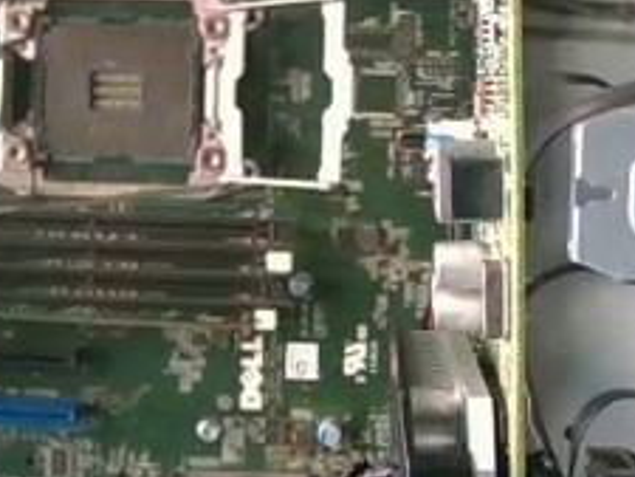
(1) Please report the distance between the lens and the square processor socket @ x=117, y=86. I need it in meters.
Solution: about 0.393 meters
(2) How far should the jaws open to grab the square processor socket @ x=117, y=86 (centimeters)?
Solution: about 5.7 centimeters
